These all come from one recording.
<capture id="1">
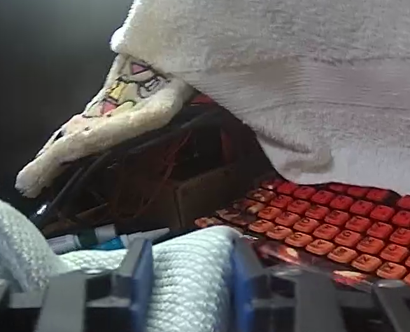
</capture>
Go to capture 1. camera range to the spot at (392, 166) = 32.9 cm
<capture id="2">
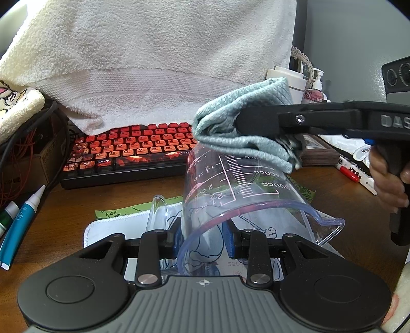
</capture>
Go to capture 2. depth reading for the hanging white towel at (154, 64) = 32.2 cm
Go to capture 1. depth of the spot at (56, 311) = 7.8 cm
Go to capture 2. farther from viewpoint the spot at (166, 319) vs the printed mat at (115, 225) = the printed mat at (115, 225)
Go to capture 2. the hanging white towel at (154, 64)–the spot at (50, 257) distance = 35.6 cm
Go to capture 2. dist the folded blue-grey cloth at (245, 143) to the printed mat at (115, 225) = 15.7 cm
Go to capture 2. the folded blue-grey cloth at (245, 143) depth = 12.7 cm
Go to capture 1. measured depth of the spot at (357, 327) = 8.5 cm
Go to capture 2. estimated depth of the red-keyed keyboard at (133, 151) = 27.8 cm
